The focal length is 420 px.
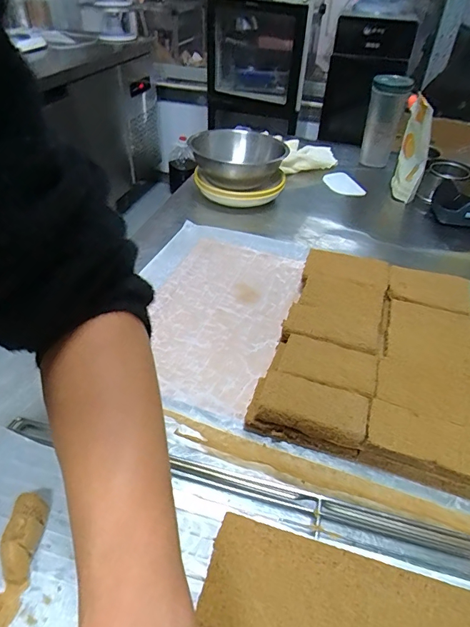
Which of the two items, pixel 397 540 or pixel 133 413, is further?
pixel 397 540

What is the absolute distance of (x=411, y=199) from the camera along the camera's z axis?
2.801ft

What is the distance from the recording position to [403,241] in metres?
0.814

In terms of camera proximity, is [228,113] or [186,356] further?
[228,113]

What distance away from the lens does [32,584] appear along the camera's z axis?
12.08 inches

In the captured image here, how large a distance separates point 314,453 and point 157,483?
0.691 feet

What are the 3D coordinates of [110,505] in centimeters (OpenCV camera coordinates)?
(-6.7, 10.2, 22.4)

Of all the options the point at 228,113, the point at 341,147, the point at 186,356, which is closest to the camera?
the point at 186,356

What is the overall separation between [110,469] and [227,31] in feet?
7.346

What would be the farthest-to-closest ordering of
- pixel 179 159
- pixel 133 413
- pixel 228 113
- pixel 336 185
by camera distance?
pixel 179 159
pixel 228 113
pixel 336 185
pixel 133 413

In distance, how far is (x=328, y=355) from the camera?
1.561 feet

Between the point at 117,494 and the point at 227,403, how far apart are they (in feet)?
0.761

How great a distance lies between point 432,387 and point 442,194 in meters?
0.532

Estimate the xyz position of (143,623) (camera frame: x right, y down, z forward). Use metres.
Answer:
(-0.043, 0.145, 0.197)

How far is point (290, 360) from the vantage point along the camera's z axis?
1.542ft

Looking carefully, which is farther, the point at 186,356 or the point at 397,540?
the point at 186,356

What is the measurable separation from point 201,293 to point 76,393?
35.0 cm

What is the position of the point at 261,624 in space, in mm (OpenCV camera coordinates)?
(18, 211, 284)

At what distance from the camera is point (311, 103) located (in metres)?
2.275

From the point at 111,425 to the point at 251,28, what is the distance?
211.8 cm

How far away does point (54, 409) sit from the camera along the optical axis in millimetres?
265

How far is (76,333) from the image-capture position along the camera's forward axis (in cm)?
27.0

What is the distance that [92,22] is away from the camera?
2.299 m
